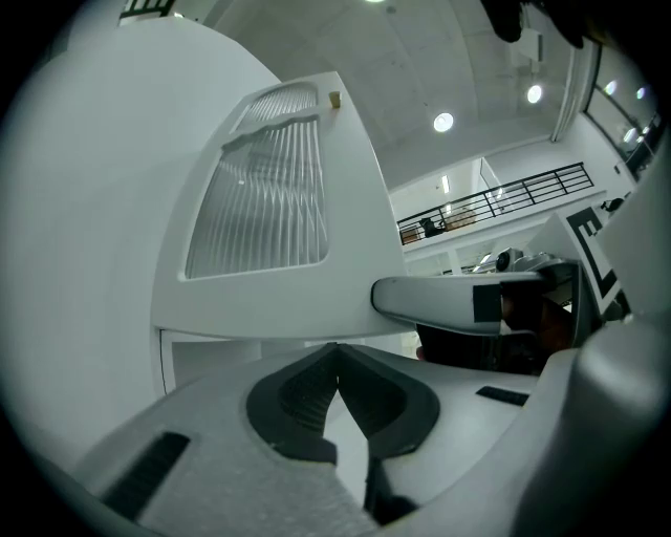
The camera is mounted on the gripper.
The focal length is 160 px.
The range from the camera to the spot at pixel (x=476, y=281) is 6 cm.
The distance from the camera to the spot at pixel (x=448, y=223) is 374 cm.
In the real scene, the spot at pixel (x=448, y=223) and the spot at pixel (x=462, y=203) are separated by 99 cm, point to point.
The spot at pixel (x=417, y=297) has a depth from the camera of 8 cm.
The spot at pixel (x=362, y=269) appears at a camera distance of 13 cm.
